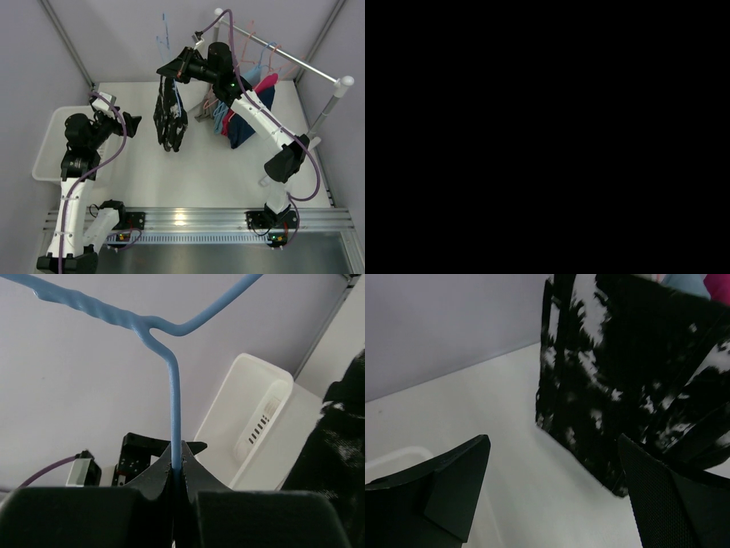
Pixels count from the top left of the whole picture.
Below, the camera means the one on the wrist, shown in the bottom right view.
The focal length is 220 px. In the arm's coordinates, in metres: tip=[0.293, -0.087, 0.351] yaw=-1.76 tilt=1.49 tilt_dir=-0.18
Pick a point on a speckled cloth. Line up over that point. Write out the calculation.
Speckled cloth: at (621, 376)
Spot straight below the gripper: (557, 523)
Error right in the image: about 0.076 m
Error up in the image: about 0.107 m
Image right, in the arm's axes = (cos(yaw), sin(yaw)) = (cos(-1.76), sin(-1.76)) = (-0.188, -0.982)
Image up, in the arm's axes = (-sin(yaw), cos(yaw)) = (0.982, -0.188)
Move = error right * image right + error up * image up = 0.076 * (-0.188, -0.982) + 0.107 * (0.982, -0.188) = (0.091, -0.095) m
New position = tip + move = (0.293, -0.087) + (0.091, -0.095) = (0.384, -0.182) m
Distance to move = sqrt(0.091^2 + (-0.095)^2) = 0.132 m
Lined up before the move (within 0.02 m)? 0.132 >= 0.02, so no
